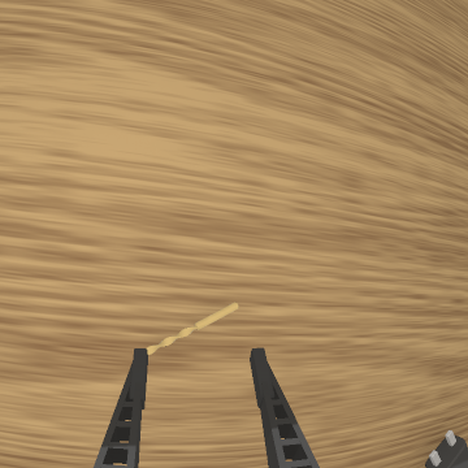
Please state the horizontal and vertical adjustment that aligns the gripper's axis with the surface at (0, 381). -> Move 0.103 m left and 0.034 m down to align with the surface at (0, 381).
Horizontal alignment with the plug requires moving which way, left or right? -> right
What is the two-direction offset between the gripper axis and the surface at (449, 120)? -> 0.223 m right and 0.074 m up to line up with the surface at (449, 120).
